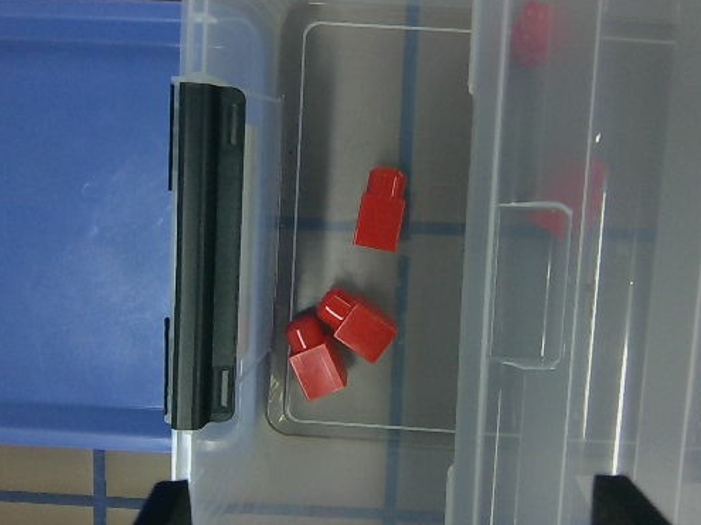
measured depth of point <381, 74> = 47.8 cm
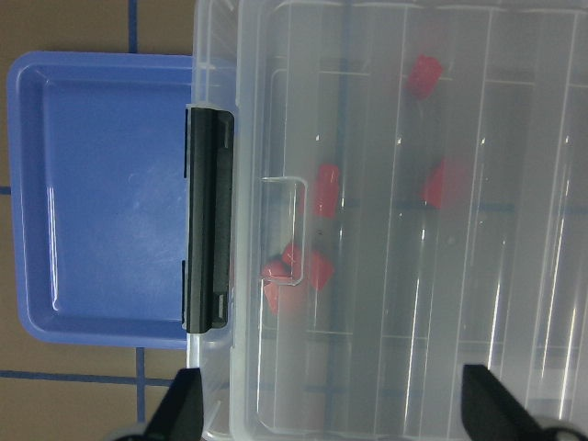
measured depth of point <146, 143> = 48.9 cm
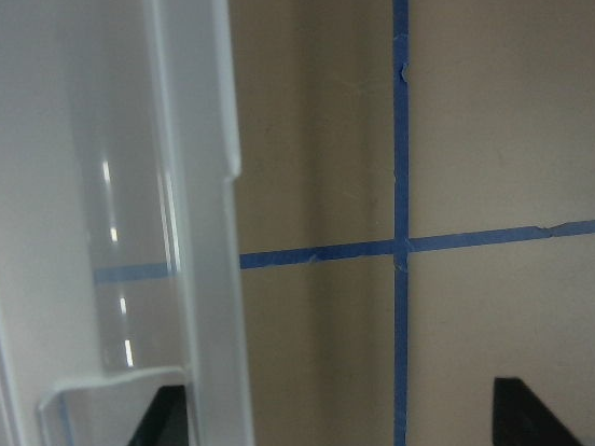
measured depth of point <304, 259> = 33.2 cm
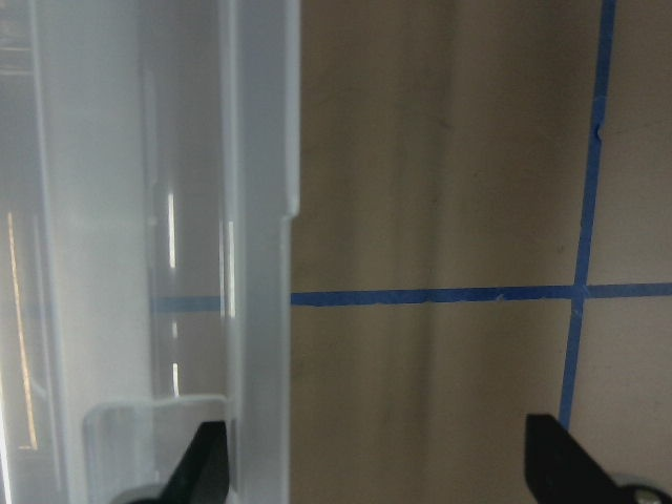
measured depth of point <391, 419> = 35.2 cm
